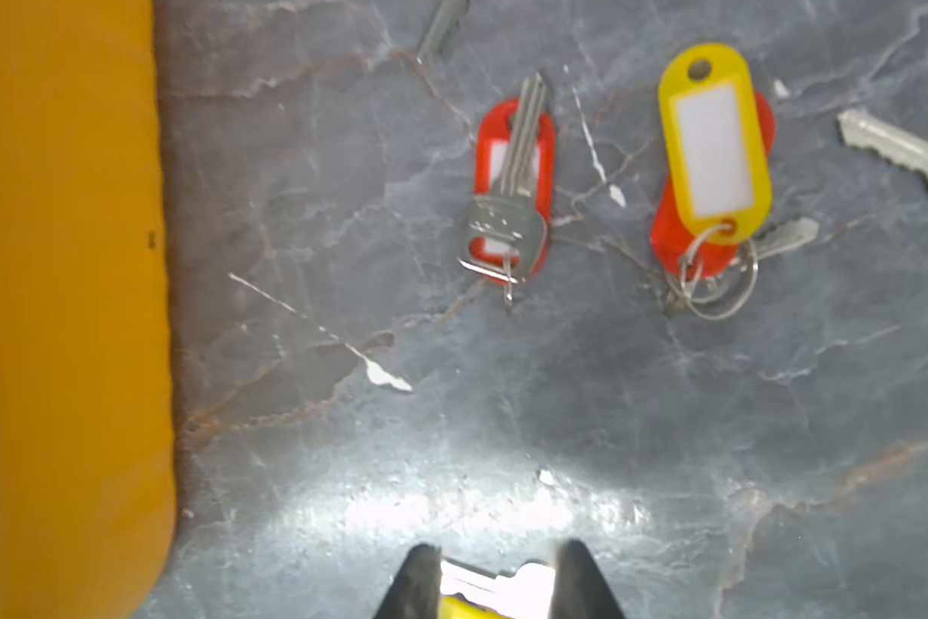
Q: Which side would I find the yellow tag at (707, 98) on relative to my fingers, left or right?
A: Right.
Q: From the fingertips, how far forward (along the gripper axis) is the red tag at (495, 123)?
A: 8.3 centimeters.
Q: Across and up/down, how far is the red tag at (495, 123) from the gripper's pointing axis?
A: 0.2 centimeters left, 5.6 centimeters up.
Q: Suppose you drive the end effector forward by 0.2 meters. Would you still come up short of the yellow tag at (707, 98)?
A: No.
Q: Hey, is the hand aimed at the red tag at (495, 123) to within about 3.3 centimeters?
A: No.
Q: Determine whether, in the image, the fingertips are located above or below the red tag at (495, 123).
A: Below.
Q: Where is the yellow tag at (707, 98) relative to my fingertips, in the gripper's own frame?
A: 5.2 centimeters right, 6.4 centimeters up, 7.2 centimeters forward.
